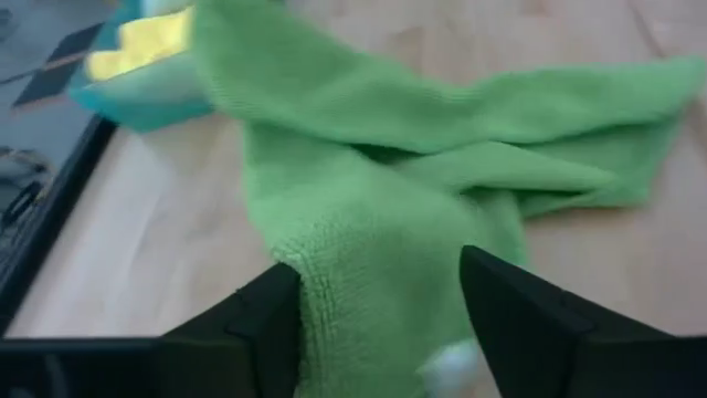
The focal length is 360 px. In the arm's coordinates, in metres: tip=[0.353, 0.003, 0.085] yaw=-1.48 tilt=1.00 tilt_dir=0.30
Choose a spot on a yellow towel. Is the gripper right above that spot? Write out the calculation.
Yellow towel: pixel (152, 37)
Where the gripper would land: (396, 275)
Gap right in the image ≈ -0.246 m
Gap up in the image ≈ 0.310 m
Image right, in the arm's axes = (cos(yaw), sin(yaw)) = (cos(-1.48), sin(-1.48)) = (0.091, -0.996)
Image up, in the arm's axes = (-sin(yaw), cos(yaw)) = (0.996, 0.091)
Move = gap right × image right + gap up × image up = -0.246 × (0.091, -0.996) + 0.310 × (0.996, 0.091) = (0.286, 0.273) m
Goal = tip + move = (0.353, 0.003) + (0.286, 0.273) = (0.639, 0.276) m
Length of the move = √(0.286² + 0.273²) = 0.395 m
Lined up (within 0.02 m)? 0.395 ≥ 0.02, so no
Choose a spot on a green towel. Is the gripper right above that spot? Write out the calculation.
Green towel: pixel (403, 165)
Where the gripper would land: (396, 275)
Gap right in the image ≈ -0.002 m
Gap up in the image ≈ 0.089 m
Image right, in the arm's axes = (cos(yaw), sin(yaw)) = (cos(-1.48), sin(-1.48)) = (0.091, -0.996)
Image up, in the arm's axes = (-sin(yaw), cos(yaw)) = (0.996, 0.091)
Move = gap right × image right + gap up × image up = -0.002 × (0.091, -0.996) + 0.089 × (0.996, 0.091) = (0.088, 0.010) m
Goal = tip + move = (0.353, 0.003) + (0.088, 0.010) = (0.441, 0.013) m
Length of the move = √(0.088² + 0.010²) = 0.089 m
Lined up (within 0.02 m)? 0.089 ≥ 0.02, so no
